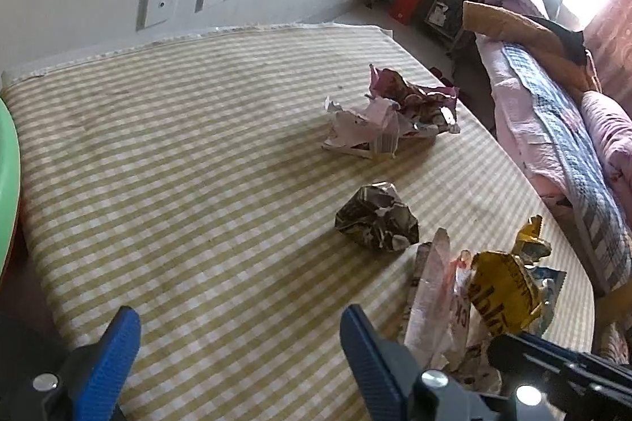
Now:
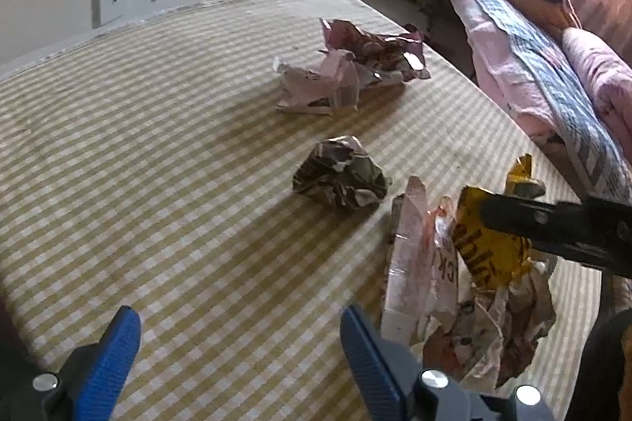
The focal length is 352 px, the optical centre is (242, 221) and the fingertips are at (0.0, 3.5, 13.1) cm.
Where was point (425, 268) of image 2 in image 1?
[442, 312]
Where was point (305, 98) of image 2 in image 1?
[351, 140]
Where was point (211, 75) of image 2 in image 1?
[263, 103]
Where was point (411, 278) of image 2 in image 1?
[429, 319]
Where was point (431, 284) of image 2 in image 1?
[448, 326]
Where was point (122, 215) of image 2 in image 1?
[174, 228]
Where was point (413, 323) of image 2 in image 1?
[426, 358]
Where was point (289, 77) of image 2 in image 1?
[340, 119]
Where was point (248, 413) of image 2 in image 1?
out of view
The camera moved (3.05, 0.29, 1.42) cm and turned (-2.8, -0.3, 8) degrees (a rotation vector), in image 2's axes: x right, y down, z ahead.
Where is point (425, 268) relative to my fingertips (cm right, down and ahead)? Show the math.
Match in image 1: (442, 312)
Lens distortion: too large to triangulate
Depth ≈ 17.4 cm
Right of the camera ≈ 10.1 cm
Down from the camera ≈ 2.6 cm
Offset = (right, down, depth) - fingertips = (10.1, 2.6, 17.4) - (0.0, 3.5, 13.1) = (10.1, -0.9, 4.3) cm
Between the fingers? no
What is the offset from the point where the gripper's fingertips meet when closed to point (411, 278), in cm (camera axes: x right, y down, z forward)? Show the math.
Match in image 1: (429, 319)
Lens distortion: too large to triangulate
Depth ≈ 17.6 cm
Right of the camera ≈ 9.3 cm
Down from the camera ≈ 3.1 cm
Offset = (right, down, depth) - fingertips = (9.3, 3.1, 17.6) - (0.0, 3.5, 13.1) = (9.3, -0.4, 4.5) cm
Between the fingers? no
